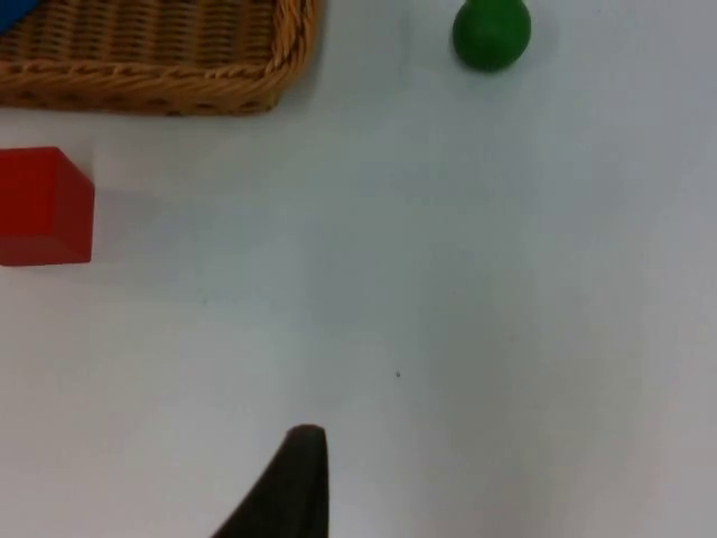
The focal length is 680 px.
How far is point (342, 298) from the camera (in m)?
0.37
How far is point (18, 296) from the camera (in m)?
0.38
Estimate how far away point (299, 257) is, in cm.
37.9
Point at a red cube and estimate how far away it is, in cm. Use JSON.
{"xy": [43, 209], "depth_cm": 33.7}
